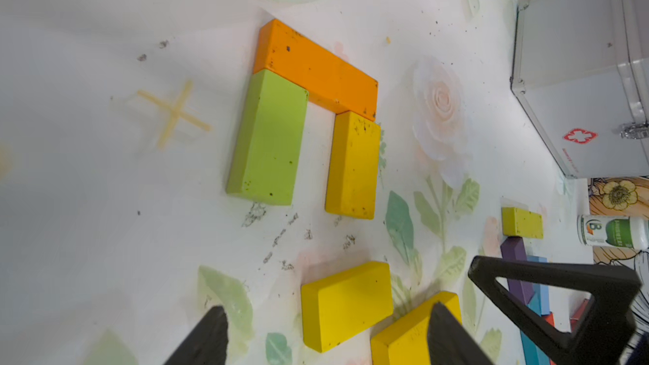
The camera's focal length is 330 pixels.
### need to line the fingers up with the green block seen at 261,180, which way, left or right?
left

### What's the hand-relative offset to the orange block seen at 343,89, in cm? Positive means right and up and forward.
0.7, 2.2, 13.3

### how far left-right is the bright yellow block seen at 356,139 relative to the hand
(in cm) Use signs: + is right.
1.6

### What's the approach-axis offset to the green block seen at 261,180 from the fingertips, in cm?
7.0

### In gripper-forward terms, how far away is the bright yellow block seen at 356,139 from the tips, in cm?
12.1

